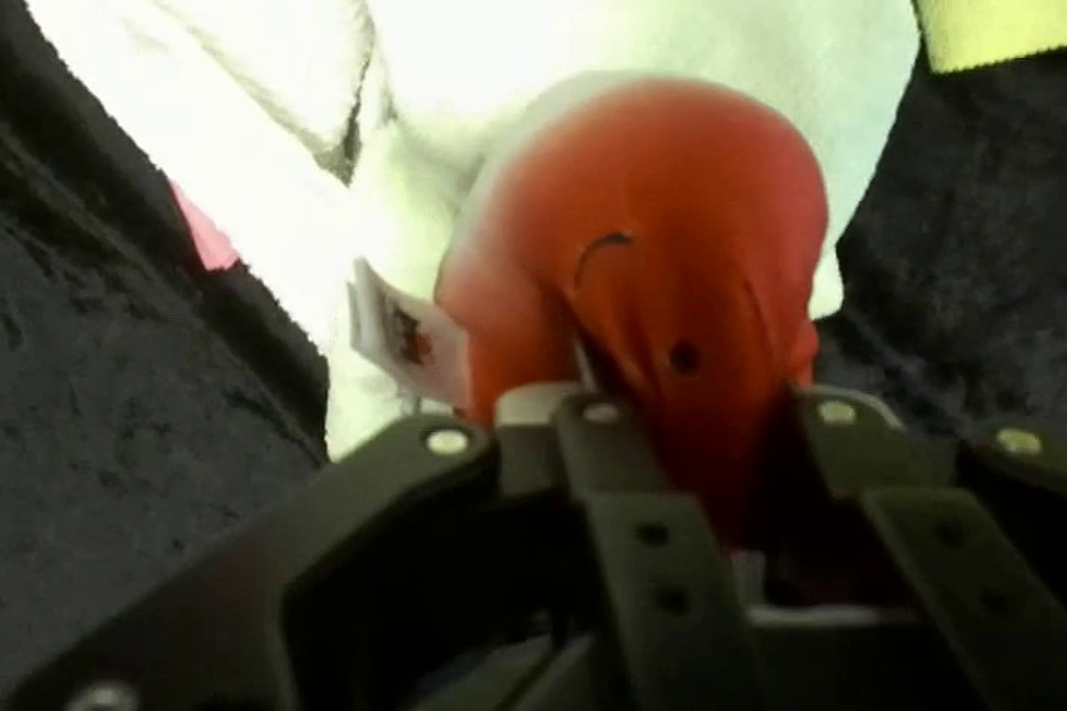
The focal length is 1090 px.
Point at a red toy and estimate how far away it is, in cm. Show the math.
Location: (678, 185)
Opposite edges: (483, 197), (812, 355)
Size in pixels = sqrt((812 - 483)**2 + (355 - 197)**2) = 365 px
Actual size ~ 4.9 cm
Distance = focal length * actual size / size in pixels = 1090 * 4.9 / 365 = 14.6 cm
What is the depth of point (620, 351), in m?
0.136
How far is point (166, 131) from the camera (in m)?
0.292
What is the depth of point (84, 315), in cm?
35.1
